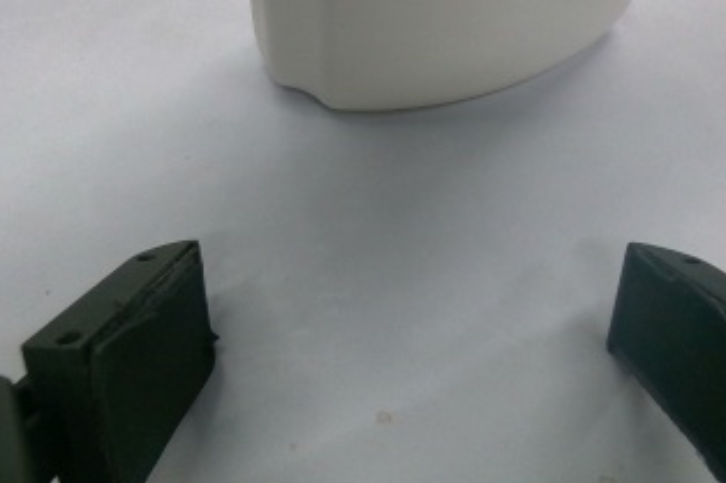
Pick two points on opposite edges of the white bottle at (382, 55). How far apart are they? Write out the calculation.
True span ≈ 7.8 cm
Edge pixels: (264, 55), (567, 55)
Apparent span = 567 - 264 = 303 px
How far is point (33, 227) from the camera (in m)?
0.11
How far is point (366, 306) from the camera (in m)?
0.11
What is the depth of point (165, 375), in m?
0.07
